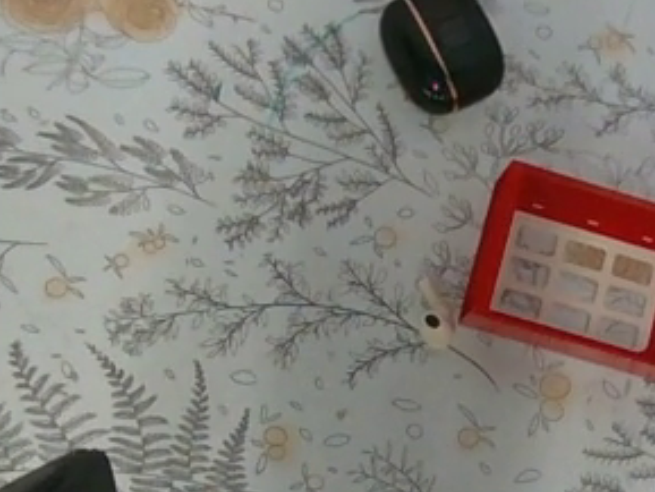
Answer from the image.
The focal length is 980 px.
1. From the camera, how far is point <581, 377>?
40.3 cm
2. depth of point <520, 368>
40.2 cm
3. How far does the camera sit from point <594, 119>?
42.8 cm
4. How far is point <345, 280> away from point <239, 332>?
4.9 cm
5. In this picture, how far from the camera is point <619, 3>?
44.1 cm
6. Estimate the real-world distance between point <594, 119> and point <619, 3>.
5.6 cm
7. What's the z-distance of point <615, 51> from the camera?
43.5 cm
